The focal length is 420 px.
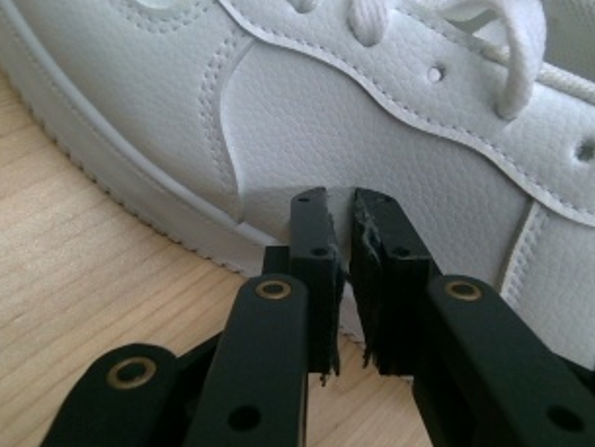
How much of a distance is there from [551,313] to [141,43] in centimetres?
11.5

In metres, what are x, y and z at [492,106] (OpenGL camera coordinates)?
(0.044, 0.027, -0.095)

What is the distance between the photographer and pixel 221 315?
0.447 ft

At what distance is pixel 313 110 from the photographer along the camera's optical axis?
0.102 m

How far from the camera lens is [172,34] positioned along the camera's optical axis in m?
0.099

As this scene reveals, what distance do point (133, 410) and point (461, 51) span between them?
0.096 metres

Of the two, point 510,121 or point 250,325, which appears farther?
point 510,121

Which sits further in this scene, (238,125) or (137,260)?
(137,260)

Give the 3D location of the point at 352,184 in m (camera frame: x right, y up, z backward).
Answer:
(0.014, 0.010, -0.106)

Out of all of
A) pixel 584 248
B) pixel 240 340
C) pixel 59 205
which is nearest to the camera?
pixel 240 340

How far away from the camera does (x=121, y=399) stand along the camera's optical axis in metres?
0.054

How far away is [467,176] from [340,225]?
33mm

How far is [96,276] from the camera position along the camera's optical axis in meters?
0.124

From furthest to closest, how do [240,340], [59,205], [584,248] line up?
1. [59,205]
2. [584,248]
3. [240,340]

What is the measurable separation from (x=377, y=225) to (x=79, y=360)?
0.292 feet

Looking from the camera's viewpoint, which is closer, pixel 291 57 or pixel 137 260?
pixel 291 57

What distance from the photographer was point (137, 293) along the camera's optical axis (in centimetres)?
12.7

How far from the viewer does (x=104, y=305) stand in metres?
0.122

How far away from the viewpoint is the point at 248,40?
10.0cm

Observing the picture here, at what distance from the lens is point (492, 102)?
3.75 inches

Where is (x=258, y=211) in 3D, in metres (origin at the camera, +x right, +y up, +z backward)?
(-0.011, 0.003, -0.114)

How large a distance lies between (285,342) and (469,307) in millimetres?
30

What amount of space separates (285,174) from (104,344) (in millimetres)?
70
